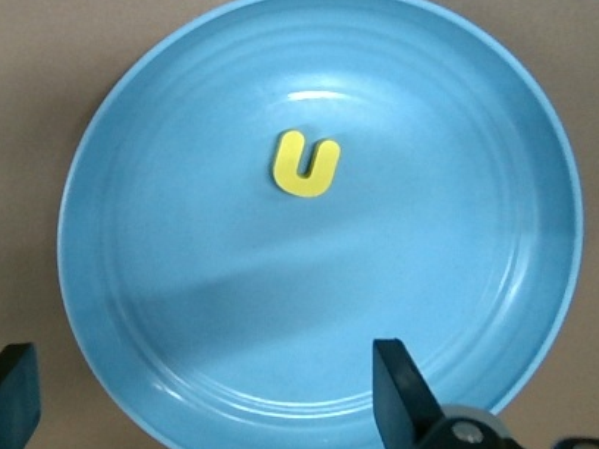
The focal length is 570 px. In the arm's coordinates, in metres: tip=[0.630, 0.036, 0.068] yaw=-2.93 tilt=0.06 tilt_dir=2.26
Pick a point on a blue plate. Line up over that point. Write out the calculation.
Blue plate: pixel (229, 300)
Spot straight below the gripper: (210, 261)
Offset right in the picture ≈ 0.007 m
Offset up in the picture ≈ -0.018 m
Picture right, in the arm's axes = (cos(yaw), sin(yaw)) = (cos(-2.93), sin(-2.93)) = (-0.978, -0.210)
Picture up, in the arm's axes = (-sin(yaw), cos(yaw)) = (0.210, -0.978)
Move = offset right · picture right + offset up · picture up = 0.007 · (-0.978, -0.210) + (-0.018) · (0.210, -0.978) = (-0.011, 0.016) m
Goal = tip + move = (0.630, 0.036) + (-0.011, 0.016) = (0.619, 0.052) m
Length of the move = √((-0.011)² + 0.016²) = 0.019 m
Already lined up (within 0.02 m)? 0.019 < 0.02, so yes
